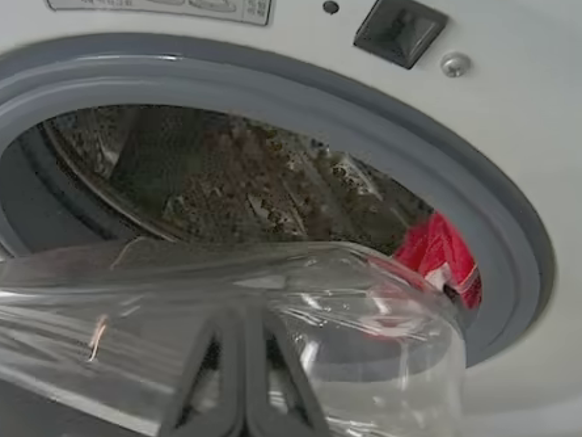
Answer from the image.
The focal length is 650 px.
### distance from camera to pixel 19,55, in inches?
9.9 inches

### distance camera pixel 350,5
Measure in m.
0.195 meters

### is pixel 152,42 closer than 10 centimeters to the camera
no

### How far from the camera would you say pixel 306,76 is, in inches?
8.7 inches

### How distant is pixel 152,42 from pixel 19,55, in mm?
63 millimeters

